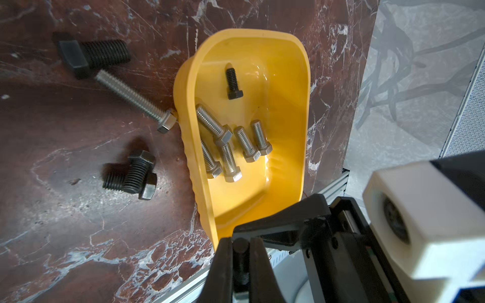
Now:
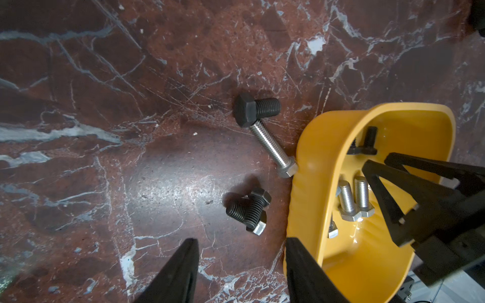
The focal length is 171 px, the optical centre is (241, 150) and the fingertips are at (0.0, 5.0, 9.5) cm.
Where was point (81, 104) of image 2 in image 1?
out of view
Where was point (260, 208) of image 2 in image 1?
[142, 171]
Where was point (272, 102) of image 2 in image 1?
[113, 44]
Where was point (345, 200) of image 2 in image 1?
[244, 143]
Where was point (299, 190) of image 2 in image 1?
[185, 142]
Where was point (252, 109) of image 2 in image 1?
[75, 52]
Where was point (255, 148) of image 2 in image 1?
[119, 106]
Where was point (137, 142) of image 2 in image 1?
out of view
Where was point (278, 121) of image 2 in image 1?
[141, 71]
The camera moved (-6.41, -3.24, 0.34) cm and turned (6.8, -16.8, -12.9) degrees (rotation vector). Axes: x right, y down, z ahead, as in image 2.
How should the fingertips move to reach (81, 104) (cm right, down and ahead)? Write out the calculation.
Same point in image 1: out of view, so can't triangulate
Depth by eye ≈ 11.8 cm
Right of the camera ≈ -11.1 cm
Down from the camera ≈ -3.0 cm
From the fingertips = (right, down, depth) - fingertips = (-11.1, -3.0, 11.8) - (0.0, 5.0, 9.5) = (-11.1, -8.0, 2.3) cm
Is that point where the fingertips would close? no
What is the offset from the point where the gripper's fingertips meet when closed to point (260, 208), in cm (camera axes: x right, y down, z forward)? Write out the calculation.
Same point in image 1: (142, 171)
Lens distortion: small
With the camera's turn undone = (142, 171) rotated by (-6.8, 16.8, 12.9) degrees = (196, 173)
Parallax in x = 196 - 260 = -64 px
Pixels from centre = 196 - 241 = -45 px
Depth = (focal length * move right - pixels from centre * move ahead) / parallax = (171 * (-6.41) - (-45) * 0.34) / (-64) = (-1096.11 - (-15.3)) / (-64) = -1080.81 / (-64) = 16.9 cm
Right of the camera ≈ 1.8 cm
Down from the camera ≈ 5.4 cm
From the fingertips = (right, down, depth) - fingertips = (1.8, 5.4, 16.9) - (0.0, 5.0, 9.5) = (1.8, 0.4, 7.4) cm
Is that point where the fingertips would close? no
